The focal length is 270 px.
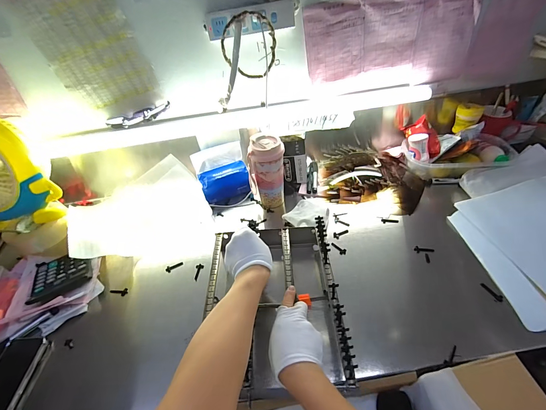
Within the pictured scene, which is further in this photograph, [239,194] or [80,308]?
[239,194]

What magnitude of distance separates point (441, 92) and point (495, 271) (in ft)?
1.61

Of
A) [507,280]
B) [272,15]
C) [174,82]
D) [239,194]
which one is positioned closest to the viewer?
[507,280]

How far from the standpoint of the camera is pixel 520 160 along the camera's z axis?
683mm

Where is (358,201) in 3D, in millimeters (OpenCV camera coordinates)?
(233, -9, 723)

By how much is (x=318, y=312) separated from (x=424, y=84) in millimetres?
666

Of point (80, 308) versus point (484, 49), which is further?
point (484, 49)

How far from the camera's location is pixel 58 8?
549 mm

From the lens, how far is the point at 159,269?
1.972ft

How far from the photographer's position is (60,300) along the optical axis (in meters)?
0.53

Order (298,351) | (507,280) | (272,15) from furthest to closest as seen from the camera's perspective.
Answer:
1. (272,15)
2. (507,280)
3. (298,351)

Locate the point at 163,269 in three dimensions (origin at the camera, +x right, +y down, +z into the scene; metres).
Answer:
(-0.248, 0.147, 0.604)

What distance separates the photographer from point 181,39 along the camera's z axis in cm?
60.9

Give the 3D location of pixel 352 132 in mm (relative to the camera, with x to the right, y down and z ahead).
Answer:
(303, -276, 1017)

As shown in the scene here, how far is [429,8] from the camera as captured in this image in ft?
2.04

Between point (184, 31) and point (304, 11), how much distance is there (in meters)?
0.27

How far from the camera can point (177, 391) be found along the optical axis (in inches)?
9.15

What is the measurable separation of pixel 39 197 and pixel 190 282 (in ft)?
1.27

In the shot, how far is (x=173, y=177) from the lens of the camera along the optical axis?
80.4cm

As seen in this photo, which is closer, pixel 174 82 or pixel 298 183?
pixel 174 82

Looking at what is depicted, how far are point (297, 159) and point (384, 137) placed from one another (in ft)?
1.10

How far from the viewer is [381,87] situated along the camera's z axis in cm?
71.9

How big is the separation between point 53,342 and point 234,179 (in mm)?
520
